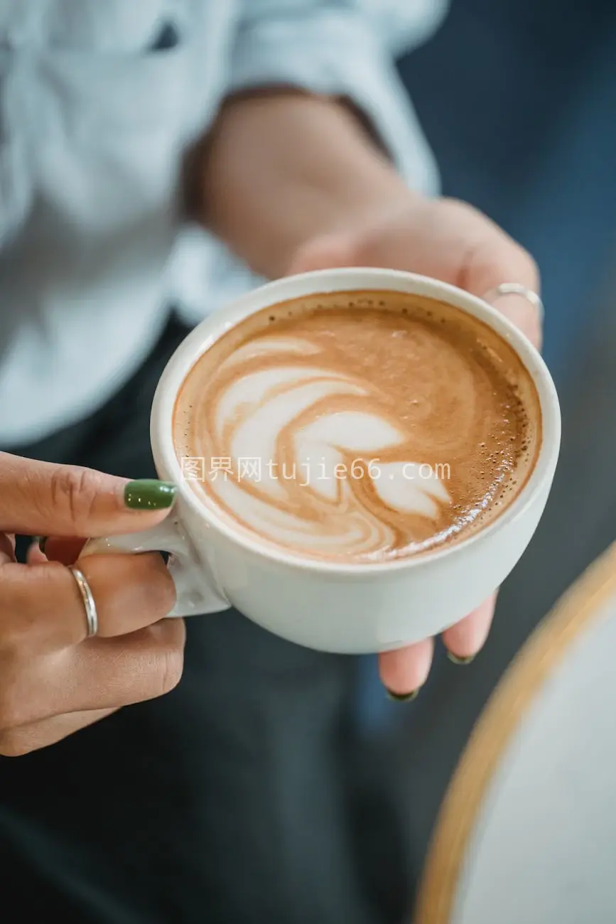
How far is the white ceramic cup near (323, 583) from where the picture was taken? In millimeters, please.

330

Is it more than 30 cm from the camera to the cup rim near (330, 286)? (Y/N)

Y

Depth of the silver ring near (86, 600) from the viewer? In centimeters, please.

35.1

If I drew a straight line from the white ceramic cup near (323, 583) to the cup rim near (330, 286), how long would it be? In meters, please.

0.111

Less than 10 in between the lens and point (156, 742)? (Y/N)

N

